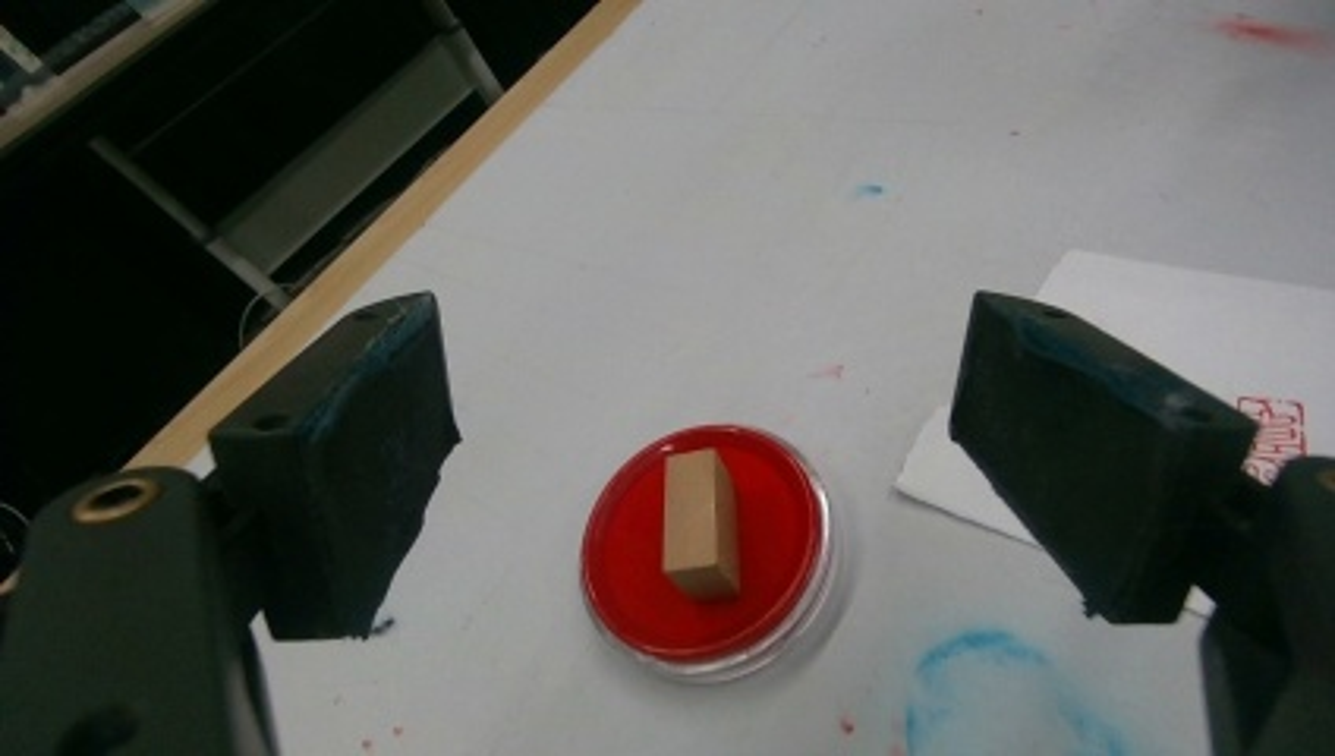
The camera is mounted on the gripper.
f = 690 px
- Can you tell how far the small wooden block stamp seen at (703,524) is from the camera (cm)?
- 17.9 cm
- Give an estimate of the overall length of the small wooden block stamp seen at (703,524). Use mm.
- 41 mm
